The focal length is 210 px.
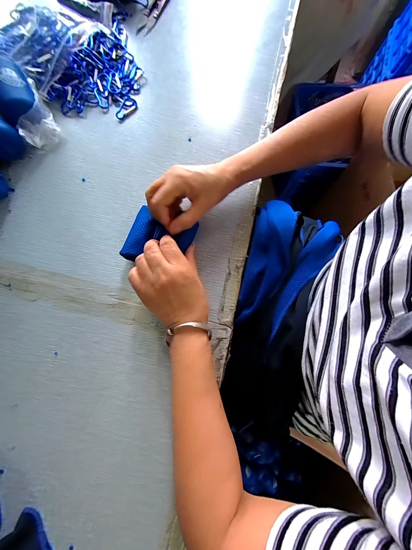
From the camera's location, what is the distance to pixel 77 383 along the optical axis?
0.902 ft

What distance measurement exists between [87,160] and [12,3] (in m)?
0.361

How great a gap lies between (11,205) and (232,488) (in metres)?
0.462

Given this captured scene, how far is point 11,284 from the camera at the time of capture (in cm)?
30.2

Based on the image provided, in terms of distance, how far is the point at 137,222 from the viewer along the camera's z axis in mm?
297

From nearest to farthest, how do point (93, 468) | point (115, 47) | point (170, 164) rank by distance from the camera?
point (93, 468) → point (170, 164) → point (115, 47)

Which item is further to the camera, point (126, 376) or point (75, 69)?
point (75, 69)

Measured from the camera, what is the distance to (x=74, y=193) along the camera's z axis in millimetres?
333

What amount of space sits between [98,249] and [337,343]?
322mm

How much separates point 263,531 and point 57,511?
25.0 cm

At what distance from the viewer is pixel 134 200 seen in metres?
0.332

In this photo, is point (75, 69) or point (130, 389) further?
point (75, 69)

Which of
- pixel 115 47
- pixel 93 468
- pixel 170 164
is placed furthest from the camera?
pixel 115 47

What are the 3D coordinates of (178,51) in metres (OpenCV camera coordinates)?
(-0.052, -0.425, 0.402)

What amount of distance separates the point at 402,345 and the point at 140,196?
1.158 ft

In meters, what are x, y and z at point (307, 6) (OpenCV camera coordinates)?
(0.356, -0.941, 0.742)

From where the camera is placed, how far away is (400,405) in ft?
0.457

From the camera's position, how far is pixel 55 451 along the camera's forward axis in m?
0.261

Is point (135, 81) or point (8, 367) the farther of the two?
point (135, 81)

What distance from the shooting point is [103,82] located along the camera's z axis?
0.370m

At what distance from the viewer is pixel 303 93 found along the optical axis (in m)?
1.006

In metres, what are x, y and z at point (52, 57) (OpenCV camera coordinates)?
(-0.253, -0.356, 0.348)

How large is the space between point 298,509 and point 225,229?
30.3 cm
